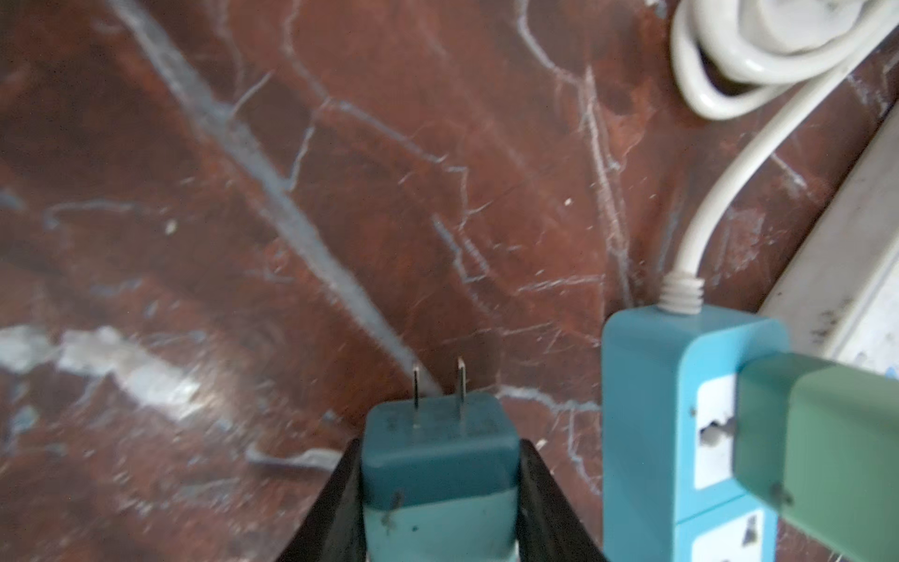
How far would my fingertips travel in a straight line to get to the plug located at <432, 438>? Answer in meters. 0.019
